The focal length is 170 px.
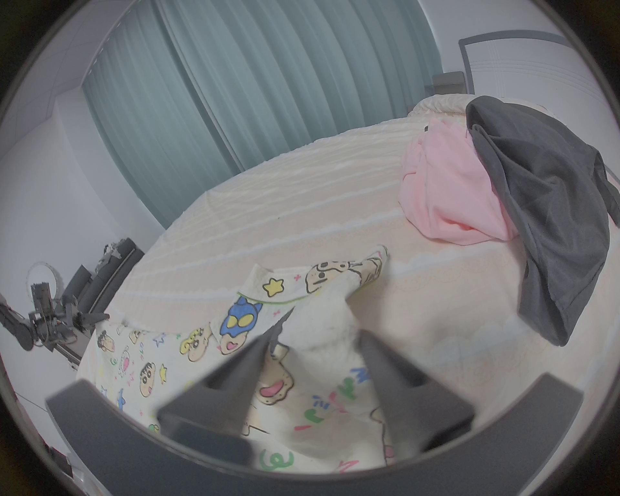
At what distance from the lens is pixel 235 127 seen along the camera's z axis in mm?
1032

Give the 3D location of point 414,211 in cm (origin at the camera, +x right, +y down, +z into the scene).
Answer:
(10.9, -3.8, 15.4)

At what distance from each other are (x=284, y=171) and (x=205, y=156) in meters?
1.18

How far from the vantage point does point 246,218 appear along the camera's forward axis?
34.9 centimetres

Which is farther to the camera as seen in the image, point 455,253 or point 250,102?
point 250,102

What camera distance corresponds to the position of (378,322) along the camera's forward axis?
0.11 meters

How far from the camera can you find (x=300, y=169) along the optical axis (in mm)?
466

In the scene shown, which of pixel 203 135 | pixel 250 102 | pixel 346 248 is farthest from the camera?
pixel 203 135

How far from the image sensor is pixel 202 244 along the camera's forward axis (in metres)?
0.35

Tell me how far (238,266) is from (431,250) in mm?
231

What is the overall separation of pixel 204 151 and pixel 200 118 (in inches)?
11.25

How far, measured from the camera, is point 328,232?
8.01 inches

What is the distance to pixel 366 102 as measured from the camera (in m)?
0.86

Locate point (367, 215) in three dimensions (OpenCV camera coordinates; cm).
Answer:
(7.3, -4.0, 19.9)

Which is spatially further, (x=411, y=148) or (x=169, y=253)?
(x=169, y=253)

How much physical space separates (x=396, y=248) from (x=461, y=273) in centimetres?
6.2

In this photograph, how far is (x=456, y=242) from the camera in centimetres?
12.1

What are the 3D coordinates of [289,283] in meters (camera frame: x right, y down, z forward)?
(-0.019, 0.034, 0.160)

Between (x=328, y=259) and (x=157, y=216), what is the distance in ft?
8.34

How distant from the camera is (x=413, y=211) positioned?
155mm

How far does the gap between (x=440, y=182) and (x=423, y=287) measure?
9.9cm

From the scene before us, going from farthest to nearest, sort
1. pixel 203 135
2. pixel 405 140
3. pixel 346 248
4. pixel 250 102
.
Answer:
pixel 203 135 → pixel 250 102 → pixel 405 140 → pixel 346 248

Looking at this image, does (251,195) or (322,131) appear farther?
(322,131)
